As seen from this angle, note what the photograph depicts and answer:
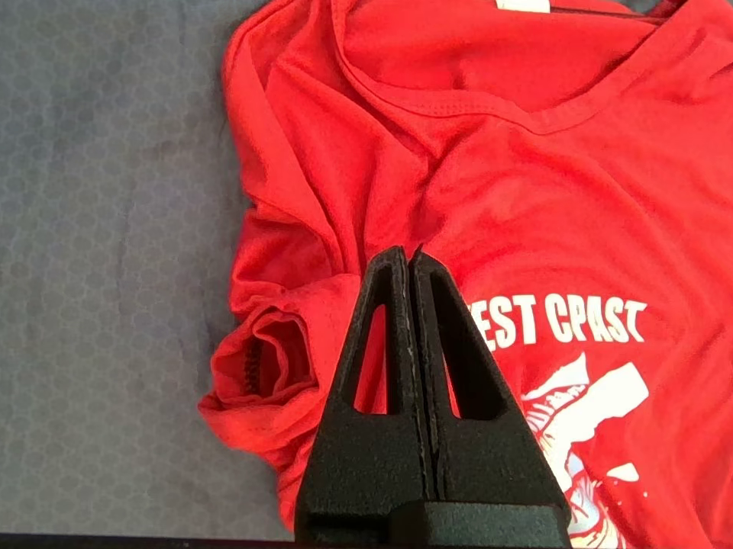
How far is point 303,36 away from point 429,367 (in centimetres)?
17.1

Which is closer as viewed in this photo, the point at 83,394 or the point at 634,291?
the point at 83,394

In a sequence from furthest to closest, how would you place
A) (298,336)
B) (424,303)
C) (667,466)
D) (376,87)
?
(667,466)
(376,87)
(298,336)
(424,303)

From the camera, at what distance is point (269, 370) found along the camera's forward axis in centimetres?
19.1

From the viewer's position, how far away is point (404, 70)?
9.05 inches

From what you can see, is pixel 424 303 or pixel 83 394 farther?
pixel 83 394

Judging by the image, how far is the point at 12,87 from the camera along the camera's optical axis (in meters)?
0.186

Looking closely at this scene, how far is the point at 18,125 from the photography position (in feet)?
0.609

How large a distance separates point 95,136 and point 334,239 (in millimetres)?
103

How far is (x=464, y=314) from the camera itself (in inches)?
4.17

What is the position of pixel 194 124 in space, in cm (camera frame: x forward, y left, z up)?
(20.3, 7.2, 6.2)

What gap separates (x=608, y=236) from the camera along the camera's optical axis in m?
0.272

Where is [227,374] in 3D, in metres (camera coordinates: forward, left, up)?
(0.189, 0.054, -0.039)

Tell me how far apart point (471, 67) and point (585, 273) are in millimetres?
122

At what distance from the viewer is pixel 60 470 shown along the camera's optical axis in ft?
0.633

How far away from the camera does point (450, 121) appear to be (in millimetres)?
230

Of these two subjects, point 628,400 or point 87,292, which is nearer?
point 87,292

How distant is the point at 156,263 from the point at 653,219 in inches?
10.49

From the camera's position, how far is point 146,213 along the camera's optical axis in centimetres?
19.6

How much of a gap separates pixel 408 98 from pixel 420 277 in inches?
5.72

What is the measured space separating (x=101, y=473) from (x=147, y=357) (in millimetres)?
52

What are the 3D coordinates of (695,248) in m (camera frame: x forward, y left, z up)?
(0.293, -0.196, 0.015)

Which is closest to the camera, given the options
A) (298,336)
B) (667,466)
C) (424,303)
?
(424,303)
